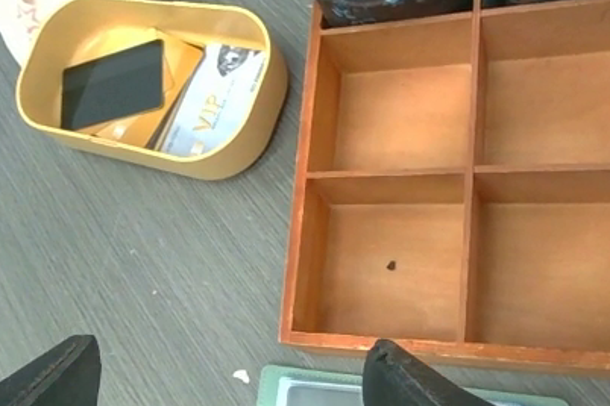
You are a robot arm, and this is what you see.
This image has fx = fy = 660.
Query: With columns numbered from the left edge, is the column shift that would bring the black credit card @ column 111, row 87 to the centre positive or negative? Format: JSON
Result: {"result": "positive"}
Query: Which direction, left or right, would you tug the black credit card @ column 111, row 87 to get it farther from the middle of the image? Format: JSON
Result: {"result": "left"}
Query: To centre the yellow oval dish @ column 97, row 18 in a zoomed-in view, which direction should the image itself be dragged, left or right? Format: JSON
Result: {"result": "right"}
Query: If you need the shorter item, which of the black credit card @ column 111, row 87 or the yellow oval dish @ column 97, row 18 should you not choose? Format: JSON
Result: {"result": "the yellow oval dish"}
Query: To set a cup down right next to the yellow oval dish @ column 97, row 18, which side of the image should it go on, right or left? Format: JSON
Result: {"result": "left"}
